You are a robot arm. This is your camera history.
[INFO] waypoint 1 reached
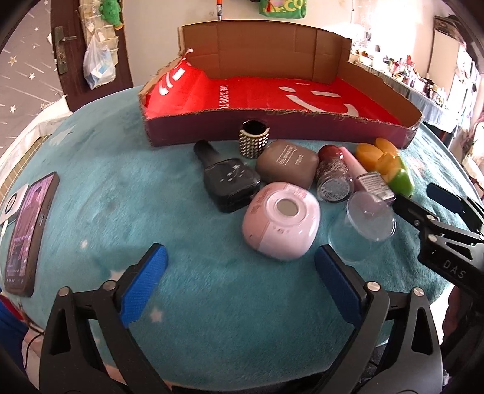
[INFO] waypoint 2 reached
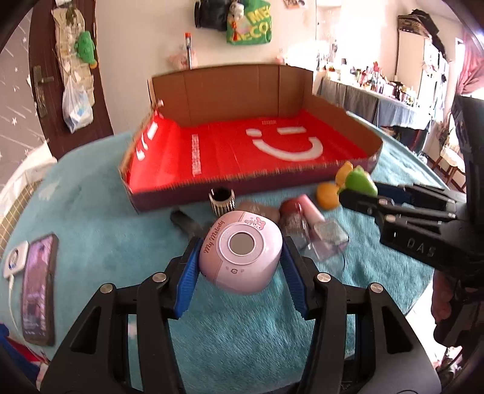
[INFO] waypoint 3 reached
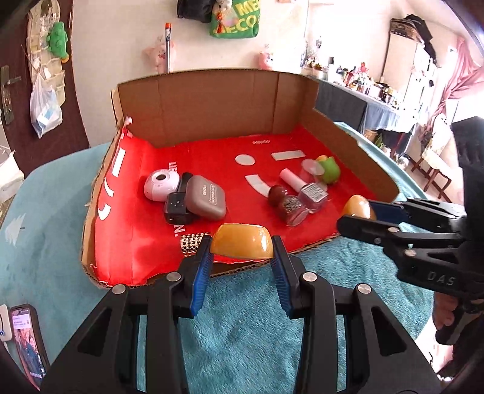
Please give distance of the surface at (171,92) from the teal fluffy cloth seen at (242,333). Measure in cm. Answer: My estimate is 33.8 cm.
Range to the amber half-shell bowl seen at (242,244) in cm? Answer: Estimated at 9.5 cm.
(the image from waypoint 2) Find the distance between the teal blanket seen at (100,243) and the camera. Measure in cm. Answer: Looks like 17.5 cm.
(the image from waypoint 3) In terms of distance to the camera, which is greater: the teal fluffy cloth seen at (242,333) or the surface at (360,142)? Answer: I think the surface at (360,142).
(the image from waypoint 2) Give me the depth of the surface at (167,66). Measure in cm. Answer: Approximately 105.4 cm.
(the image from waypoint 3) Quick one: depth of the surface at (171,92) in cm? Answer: Roughly 26.1 cm from the viewpoint.
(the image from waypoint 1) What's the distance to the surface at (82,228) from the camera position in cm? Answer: Around 11.9 cm.
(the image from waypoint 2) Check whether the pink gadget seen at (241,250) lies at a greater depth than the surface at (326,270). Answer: Nope
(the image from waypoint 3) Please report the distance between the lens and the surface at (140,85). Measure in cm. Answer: It's 23.2 cm away.
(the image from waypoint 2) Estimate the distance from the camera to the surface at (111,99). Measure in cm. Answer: The surface at (111,99) sits about 107.2 cm away.
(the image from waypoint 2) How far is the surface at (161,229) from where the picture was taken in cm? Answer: The camera is 19.4 cm from the surface at (161,229).
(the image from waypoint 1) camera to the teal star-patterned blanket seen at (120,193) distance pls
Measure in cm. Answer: It's 14.5 cm away.
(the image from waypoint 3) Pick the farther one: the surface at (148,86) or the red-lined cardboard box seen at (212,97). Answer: Looks like the red-lined cardboard box seen at (212,97).
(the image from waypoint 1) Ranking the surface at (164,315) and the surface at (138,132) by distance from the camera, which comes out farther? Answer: I'd go with the surface at (138,132).
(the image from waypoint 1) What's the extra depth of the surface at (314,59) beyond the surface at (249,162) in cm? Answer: 14.7 cm, approximately.
